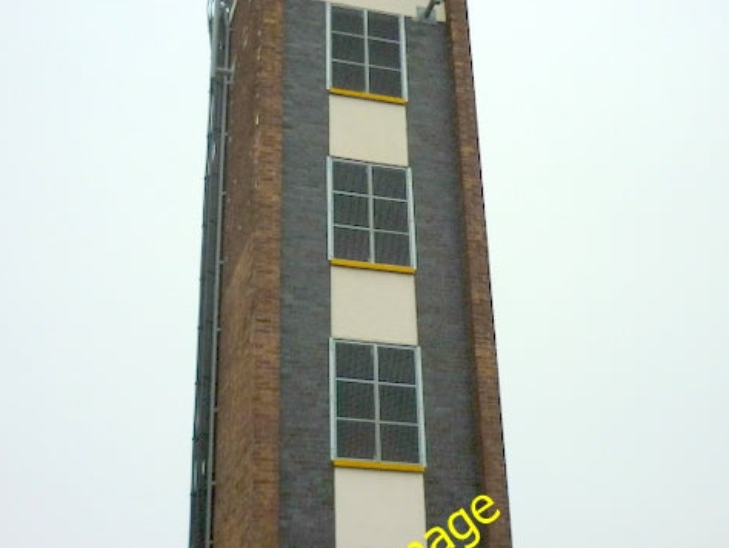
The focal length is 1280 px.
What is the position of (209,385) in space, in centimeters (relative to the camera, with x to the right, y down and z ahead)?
(-292, 210, 2429)

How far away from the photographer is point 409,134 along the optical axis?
24140 mm

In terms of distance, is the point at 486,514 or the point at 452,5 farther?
the point at 452,5

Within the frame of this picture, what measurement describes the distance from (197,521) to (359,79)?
8.74m

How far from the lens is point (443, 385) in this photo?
2199 cm

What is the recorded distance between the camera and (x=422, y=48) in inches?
992

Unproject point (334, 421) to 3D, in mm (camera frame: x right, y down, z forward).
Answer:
(-491, 2406, 21101)

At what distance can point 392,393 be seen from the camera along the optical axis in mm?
21645

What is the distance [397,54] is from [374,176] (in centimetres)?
293

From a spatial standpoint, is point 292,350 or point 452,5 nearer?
point 292,350

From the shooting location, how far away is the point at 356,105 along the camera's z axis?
948 inches

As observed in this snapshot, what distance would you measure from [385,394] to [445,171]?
478 centimetres

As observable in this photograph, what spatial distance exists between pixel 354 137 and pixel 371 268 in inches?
108

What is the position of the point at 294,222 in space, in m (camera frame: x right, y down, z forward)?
(-1.23, -0.91, 22.59)

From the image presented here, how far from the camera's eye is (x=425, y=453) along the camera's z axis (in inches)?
840

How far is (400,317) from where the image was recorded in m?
22.3

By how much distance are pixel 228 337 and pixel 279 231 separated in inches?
109

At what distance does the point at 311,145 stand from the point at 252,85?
6.67 feet

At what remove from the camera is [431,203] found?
2357 cm

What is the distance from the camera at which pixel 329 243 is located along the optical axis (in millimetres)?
22532
